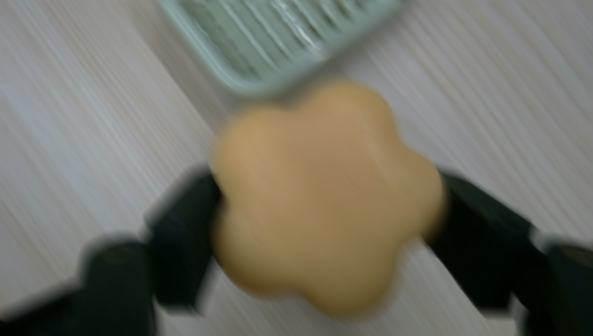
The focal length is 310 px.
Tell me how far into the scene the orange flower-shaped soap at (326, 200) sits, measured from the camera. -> 0.073 m
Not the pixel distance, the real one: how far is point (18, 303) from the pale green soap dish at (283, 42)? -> 0.174 m
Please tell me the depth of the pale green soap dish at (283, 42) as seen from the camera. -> 0.147 m
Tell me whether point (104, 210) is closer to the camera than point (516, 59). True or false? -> True
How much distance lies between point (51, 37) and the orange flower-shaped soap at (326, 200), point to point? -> 0.168 m
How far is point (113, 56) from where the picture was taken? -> 0.153 m
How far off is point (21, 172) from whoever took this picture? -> 0.144 m
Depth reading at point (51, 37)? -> 0.151 m
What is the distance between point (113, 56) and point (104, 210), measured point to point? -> 0.077 m
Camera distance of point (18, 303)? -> 0.140 m
